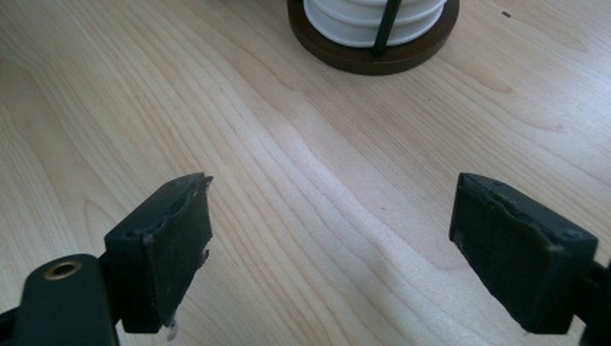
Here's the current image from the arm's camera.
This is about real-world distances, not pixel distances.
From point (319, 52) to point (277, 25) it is 41 mm.
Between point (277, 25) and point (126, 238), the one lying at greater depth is point (277, 25).
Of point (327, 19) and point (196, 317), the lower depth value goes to point (196, 317).
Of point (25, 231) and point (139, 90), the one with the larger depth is point (139, 90).
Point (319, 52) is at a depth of 190 mm.
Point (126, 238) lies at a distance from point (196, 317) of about 101 mm.
